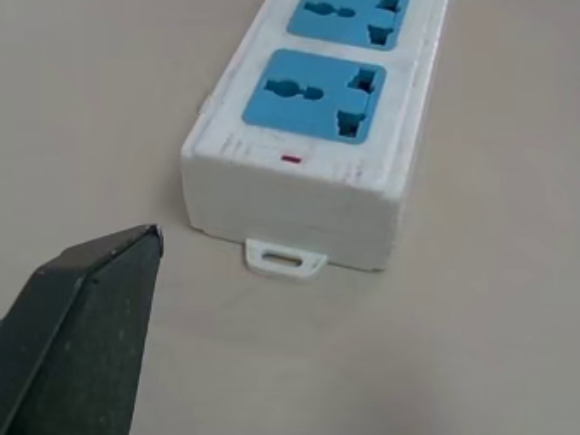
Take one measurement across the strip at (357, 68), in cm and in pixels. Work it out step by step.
Real span ≈ 5.6 cm
Endpoints: (241, 42), (429, 85)
Span in the image = √((429 − 241)² + (85 − 42)²) = 193 px
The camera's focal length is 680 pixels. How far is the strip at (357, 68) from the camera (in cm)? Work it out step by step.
Distance from the camera = focal length × real span / span in the image = 680 × 5.6 / 193 = 19.7 cm
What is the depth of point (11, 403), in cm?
6.1
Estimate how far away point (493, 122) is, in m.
0.23
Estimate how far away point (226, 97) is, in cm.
18.3
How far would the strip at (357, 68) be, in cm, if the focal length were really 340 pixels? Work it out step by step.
Distance from the camera = focal length × real span / span in the image = 340 × 5.6 / 193 = 9.9 cm
